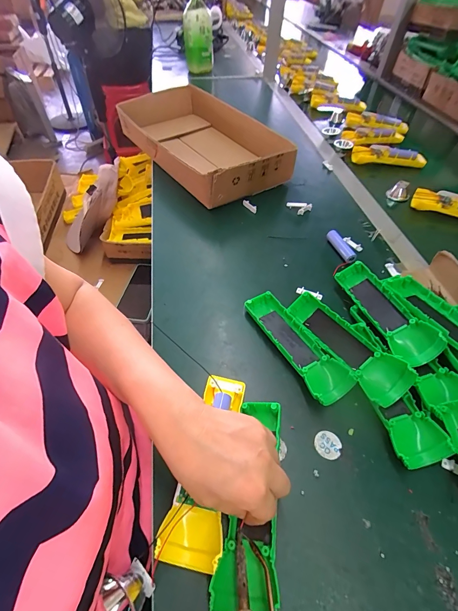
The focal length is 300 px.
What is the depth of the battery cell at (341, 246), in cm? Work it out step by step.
Edge pixels: (328, 232), (354, 261)
Actual size: about 6.4 cm
Size in the image = sqrt((354 - 328)^2 + (261 - 232)^2) = 39 px
Distance = focal length * actual size / size in the image = 300 * 6.4 / 39 = 49.2 cm
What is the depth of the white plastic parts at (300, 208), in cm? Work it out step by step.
Edge pixels: (286, 206), (312, 207)
Actual size: about 5.0 cm
Size in the image = sqrt((312 - 286)^2 + (207 - 206)^2) = 26 px
Distance = focal length * actual size / size in the image = 300 * 5.0 / 26 = 57.7 cm
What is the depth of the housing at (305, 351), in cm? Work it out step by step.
Edge pixels: (262, 294), (342, 397)
Actual size: about 16.3 cm
Size in the image = sqrt((342 - 262)^2 + (397 - 294)^2) = 130 px
Distance = focal length * actual size / size in the image = 300 * 16.3 / 130 = 37.6 cm
